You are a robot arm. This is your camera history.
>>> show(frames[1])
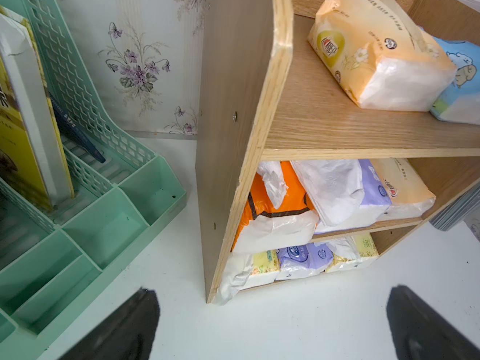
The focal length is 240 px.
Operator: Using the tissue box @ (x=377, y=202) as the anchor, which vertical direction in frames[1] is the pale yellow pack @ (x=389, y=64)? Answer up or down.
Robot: up
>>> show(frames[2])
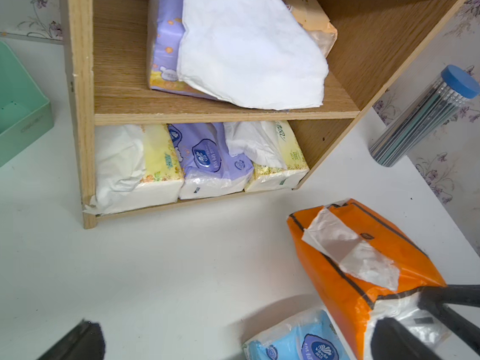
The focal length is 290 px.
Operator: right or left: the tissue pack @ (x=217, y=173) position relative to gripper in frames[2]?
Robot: left
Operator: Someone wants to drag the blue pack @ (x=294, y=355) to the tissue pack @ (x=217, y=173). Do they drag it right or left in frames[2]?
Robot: left
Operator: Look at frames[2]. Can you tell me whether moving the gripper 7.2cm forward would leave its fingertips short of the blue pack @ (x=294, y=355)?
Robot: Yes
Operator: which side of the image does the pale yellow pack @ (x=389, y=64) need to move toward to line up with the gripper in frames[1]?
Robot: left
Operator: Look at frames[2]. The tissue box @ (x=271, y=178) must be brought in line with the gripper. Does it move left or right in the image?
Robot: left
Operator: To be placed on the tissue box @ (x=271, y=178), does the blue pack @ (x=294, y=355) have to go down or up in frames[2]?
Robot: up
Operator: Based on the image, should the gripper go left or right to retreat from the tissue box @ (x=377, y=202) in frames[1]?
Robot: left
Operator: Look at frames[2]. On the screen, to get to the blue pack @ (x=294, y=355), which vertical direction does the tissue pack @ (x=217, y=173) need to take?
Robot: down
